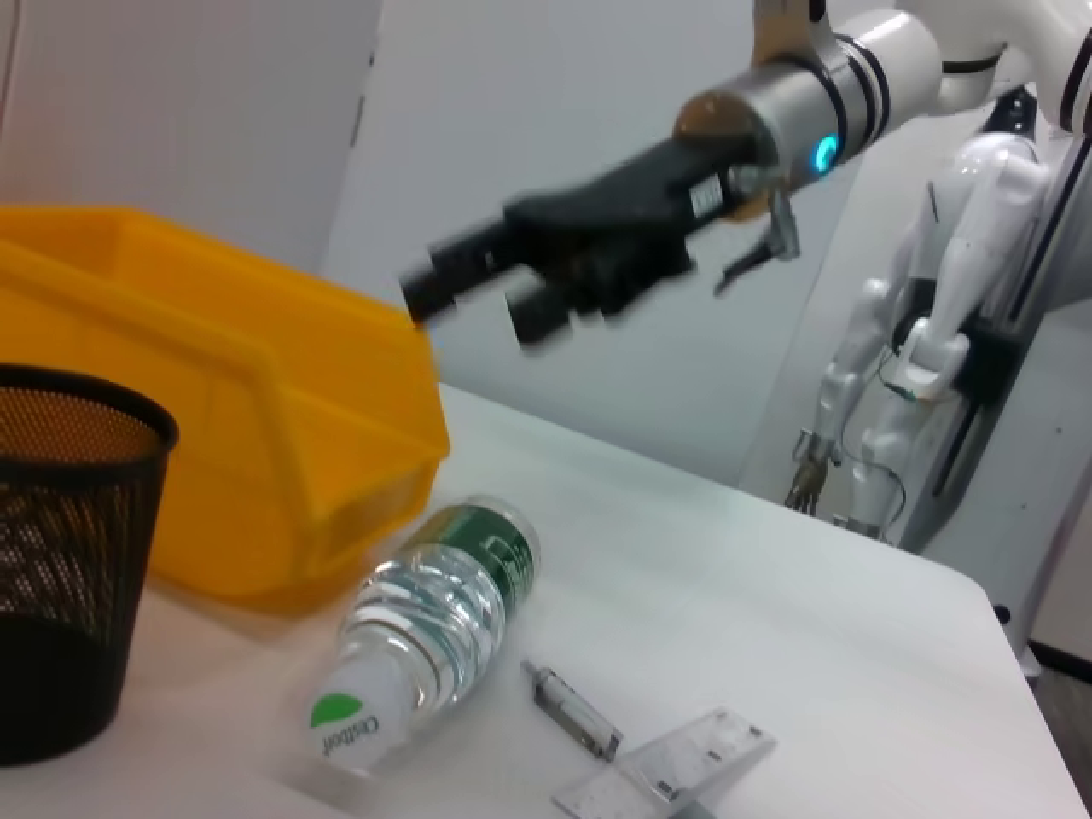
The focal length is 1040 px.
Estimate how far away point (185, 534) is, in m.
0.444
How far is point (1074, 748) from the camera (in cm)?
243.8
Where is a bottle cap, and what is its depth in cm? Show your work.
Location: (362, 708)
Opposite edges: (314, 747), (408, 676)
Apparent span = sqrt((408 - 314)^2 + (747 - 676)^2) = 118 px
True span ≈ 3.8 cm
Depth = focal length * true span / apparent span = 1040 * 3.8 / 118 = 33.5 cm
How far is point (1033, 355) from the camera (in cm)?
192.6
